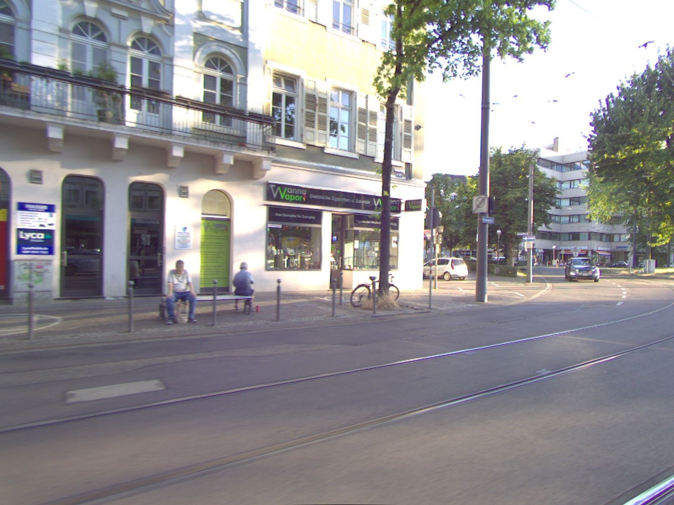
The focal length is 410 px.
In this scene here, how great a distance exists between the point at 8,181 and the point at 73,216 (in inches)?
62.8

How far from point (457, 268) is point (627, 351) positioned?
71.3 ft

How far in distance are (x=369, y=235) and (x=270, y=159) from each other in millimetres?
7316

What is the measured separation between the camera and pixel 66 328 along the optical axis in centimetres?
782

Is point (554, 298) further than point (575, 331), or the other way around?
point (554, 298)

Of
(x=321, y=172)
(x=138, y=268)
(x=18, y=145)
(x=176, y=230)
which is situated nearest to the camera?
(x=18, y=145)

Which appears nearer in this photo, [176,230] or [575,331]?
[575,331]

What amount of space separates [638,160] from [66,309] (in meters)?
47.1

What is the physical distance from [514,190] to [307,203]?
27284 millimetres

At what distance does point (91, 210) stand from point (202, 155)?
3.50 meters

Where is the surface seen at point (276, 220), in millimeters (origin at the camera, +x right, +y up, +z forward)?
(-2108, 1072, 14613)

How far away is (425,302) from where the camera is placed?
1273 cm

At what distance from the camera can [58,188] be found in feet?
37.5

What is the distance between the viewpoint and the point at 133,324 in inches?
324

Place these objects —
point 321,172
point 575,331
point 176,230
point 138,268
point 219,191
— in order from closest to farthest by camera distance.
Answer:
point 575,331 < point 176,230 < point 219,191 < point 321,172 < point 138,268

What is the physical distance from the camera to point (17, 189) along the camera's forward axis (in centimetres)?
1071

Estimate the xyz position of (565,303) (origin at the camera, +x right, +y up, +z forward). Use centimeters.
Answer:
(746, -160, 1339)

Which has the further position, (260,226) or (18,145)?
(260,226)

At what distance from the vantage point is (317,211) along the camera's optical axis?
15122 mm

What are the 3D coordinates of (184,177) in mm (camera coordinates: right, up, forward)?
(-4694, 2211, 12883)

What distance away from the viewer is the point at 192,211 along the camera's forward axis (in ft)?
42.7

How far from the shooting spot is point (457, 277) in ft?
93.9

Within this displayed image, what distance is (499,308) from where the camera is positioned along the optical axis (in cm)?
1183
